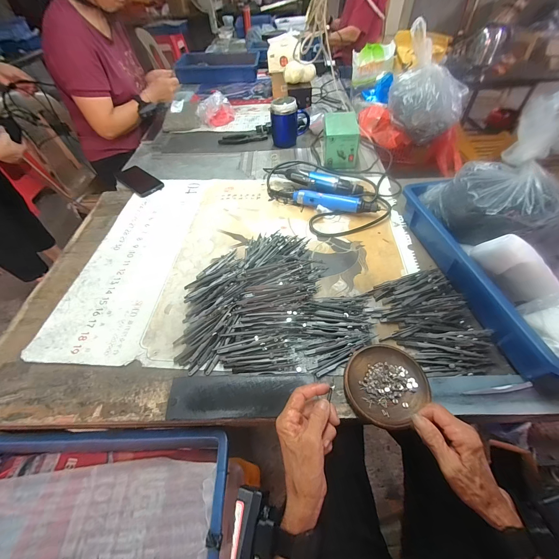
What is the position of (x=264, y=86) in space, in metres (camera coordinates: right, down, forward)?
(-0.075, -0.945, 1.298)

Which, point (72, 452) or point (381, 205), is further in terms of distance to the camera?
point (381, 205)

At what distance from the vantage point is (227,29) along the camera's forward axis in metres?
2.049

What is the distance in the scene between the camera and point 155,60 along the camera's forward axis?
1.755 meters

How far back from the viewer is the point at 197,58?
141.6cm

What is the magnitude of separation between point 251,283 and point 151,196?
454 mm

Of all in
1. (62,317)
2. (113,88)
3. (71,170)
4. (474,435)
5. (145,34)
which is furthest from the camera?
(145,34)

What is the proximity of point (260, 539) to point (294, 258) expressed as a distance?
0.406 meters

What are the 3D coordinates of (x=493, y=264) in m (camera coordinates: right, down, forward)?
(0.334, -0.024, 0.415)

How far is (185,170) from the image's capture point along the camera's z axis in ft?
2.719

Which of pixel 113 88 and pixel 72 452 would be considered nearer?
pixel 72 452

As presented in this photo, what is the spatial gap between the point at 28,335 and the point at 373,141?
1005 millimetres

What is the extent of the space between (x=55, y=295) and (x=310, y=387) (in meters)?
0.541

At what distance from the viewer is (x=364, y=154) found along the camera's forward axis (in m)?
0.827

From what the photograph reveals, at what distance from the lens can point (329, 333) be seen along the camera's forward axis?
1.468ft

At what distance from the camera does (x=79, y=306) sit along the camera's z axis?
0.516 m

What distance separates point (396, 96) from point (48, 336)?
109.7cm

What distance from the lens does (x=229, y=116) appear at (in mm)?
1017

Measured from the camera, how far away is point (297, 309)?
0.463 meters

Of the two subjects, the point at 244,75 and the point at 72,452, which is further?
the point at 244,75

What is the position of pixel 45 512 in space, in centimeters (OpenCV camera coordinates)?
(-35.6, 35.5, 40.5)

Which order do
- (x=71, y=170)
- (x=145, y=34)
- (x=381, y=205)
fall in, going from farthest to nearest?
(x=145, y=34) > (x=71, y=170) > (x=381, y=205)

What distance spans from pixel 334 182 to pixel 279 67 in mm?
737
